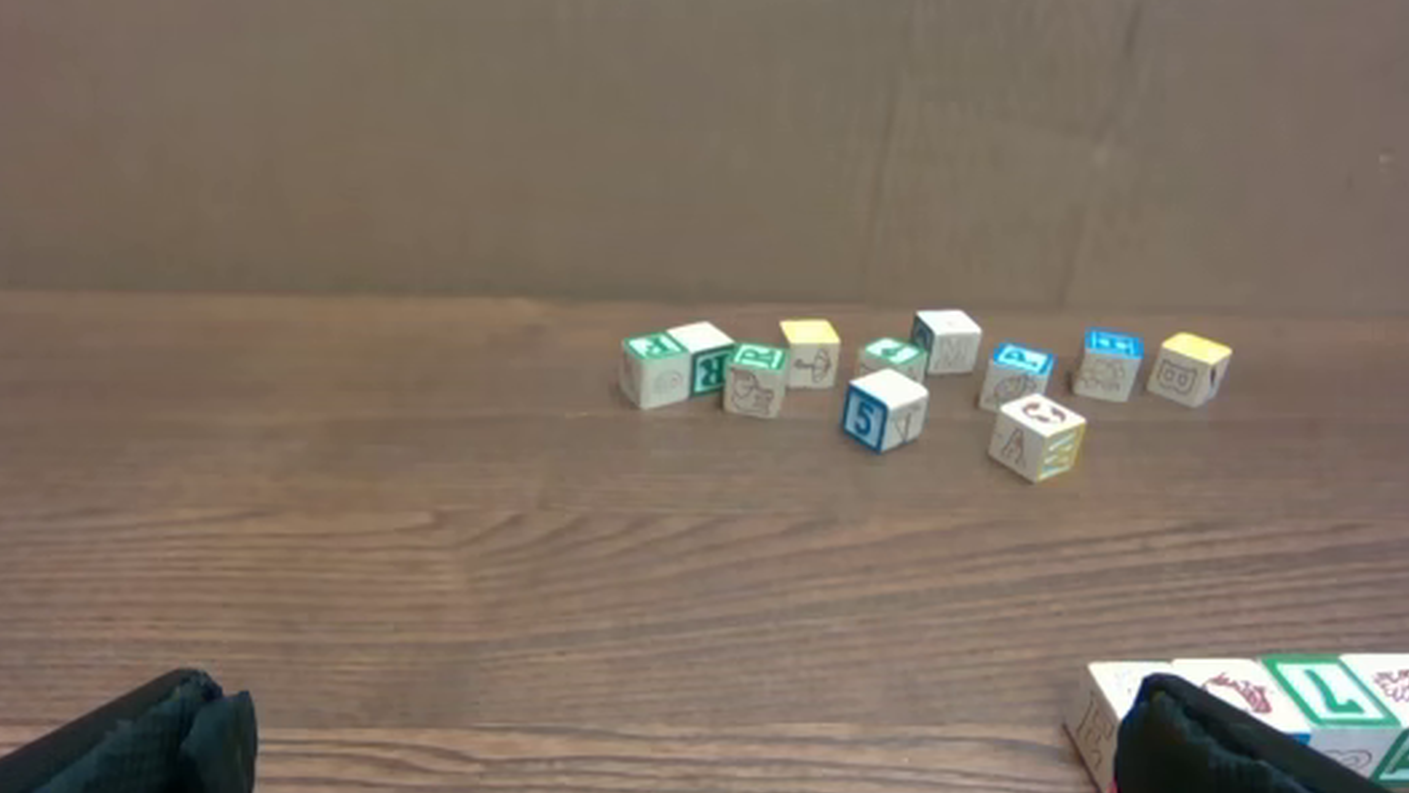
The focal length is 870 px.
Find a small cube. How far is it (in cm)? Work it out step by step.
Position in the image: (885, 408)
Edge pixels: (846, 391), (921, 429)
Size in the image = √((921 − 846)² + (429 − 391)²) = 84 px
Real size ≈ 4.4 cm
Depth = focal length × real size ÷ size in the image = 870 × 4.4 ÷ 84 = 45.6 cm
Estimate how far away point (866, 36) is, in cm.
55.0
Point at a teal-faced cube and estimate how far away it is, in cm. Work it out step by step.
Position in the image: (754, 389)
Edge pixels: (755, 344), (755, 416)
Size in the image = 416 − 344 = 72 px
Real size ≈ 4.0 cm
Depth = focal length × real size ÷ size in the image = 870 × 4.0 ÷ 72 = 48.3 cm
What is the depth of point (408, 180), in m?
0.603
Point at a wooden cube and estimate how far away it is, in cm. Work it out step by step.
Position in the image: (1040, 427)
Edge pixels: (998, 419), (1074, 457)
Size in the image = √((1074 − 998)² + (457 − 419)²) = 85 px
Real size ≈ 4.2 cm
Depth = focal length × real size ÷ size in the image = 870 × 4.2 ÷ 85 = 43.0 cm
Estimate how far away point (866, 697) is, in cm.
31.6
